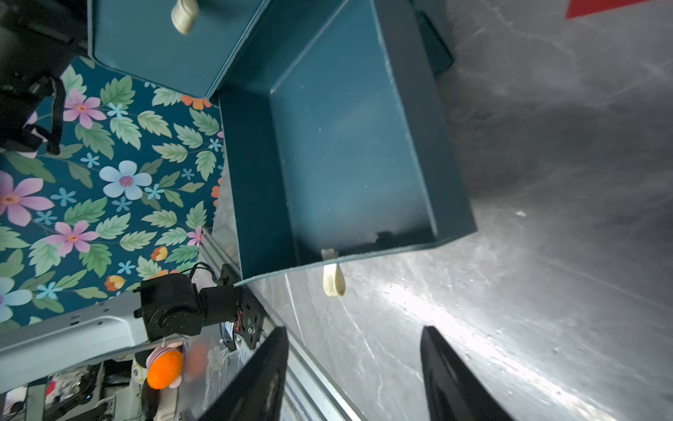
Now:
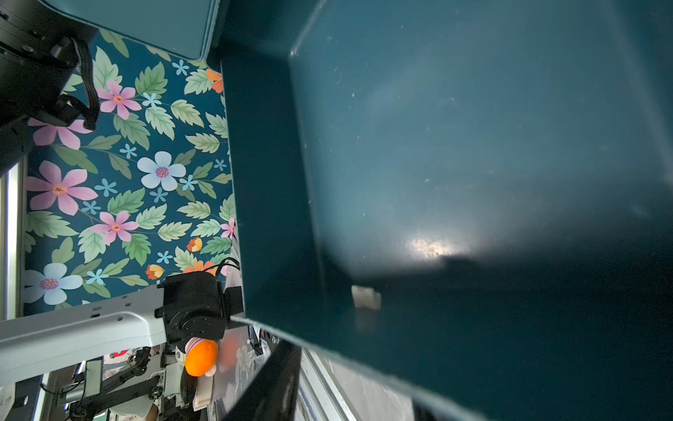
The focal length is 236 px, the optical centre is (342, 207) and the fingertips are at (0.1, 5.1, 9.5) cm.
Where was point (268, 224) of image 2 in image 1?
[259, 222]
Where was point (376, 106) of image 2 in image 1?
[335, 134]
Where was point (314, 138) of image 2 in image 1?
[290, 156]
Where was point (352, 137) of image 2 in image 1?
[319, 155]
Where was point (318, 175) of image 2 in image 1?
[294, 187]
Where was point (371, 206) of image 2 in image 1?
[333, 203]
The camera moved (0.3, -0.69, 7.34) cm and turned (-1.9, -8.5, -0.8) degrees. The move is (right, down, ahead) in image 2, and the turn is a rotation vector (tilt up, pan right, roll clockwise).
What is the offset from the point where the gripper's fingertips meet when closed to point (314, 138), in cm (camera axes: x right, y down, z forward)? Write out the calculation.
Same point in image 1: (290, 156)
Lens distortion: small, but non-square pixels can throw off triangulation
Estimated depth ≈ 16.9 cm
Right of the camera ≈ -2.0 cm
Down from the camera ≈ -4.6 cm
Offset = (right, down, depth) - fingertips = (-2.0, -4.6, 16.9) - (0.1, 5.1, 9.5) = (-2.1, -9.7, 7.4) cm
Would closing now pinch that exact spot? no
